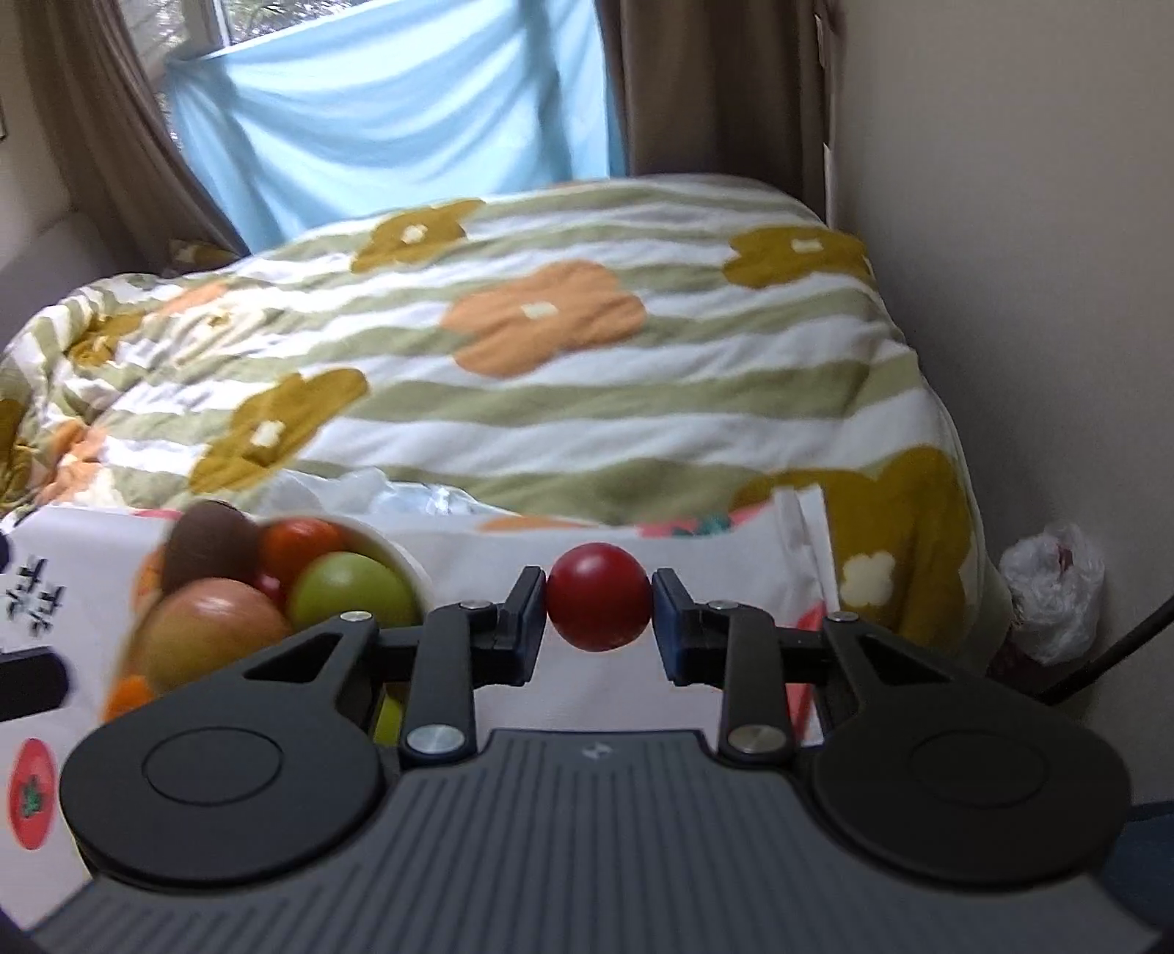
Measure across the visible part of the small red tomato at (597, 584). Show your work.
Actual size ≈ 2.9 cm
Opposite edges: (593, 542), (604, 651)
Size in pixels = √((604 - 593)² + (651 - 542)²) = 110 px
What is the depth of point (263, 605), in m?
0.172
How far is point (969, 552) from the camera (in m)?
0.401
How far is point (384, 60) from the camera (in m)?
1.084
